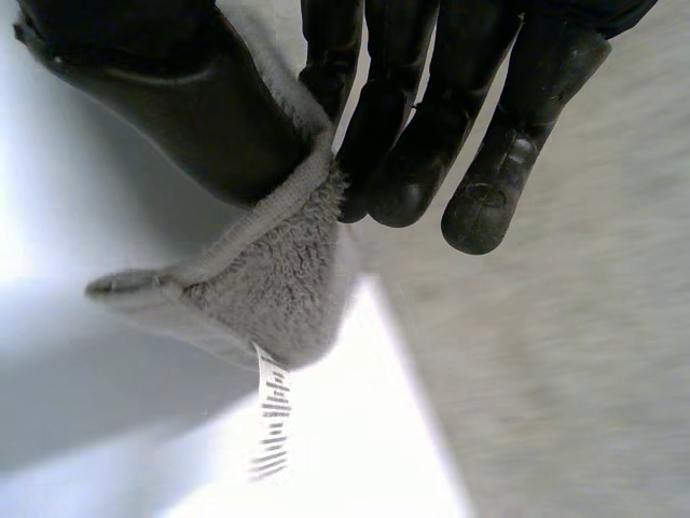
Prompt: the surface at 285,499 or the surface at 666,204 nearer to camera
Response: the surface at 285,499

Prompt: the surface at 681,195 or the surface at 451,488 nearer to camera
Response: the surface at 681,195

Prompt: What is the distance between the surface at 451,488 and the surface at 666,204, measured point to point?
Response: 0.462 meters

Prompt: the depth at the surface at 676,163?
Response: 0.499 meters

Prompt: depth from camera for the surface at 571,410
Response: 0.544 meters

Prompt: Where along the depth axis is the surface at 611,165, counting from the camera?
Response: 0.529 meters

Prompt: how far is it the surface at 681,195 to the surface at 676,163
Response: 0.039 meters

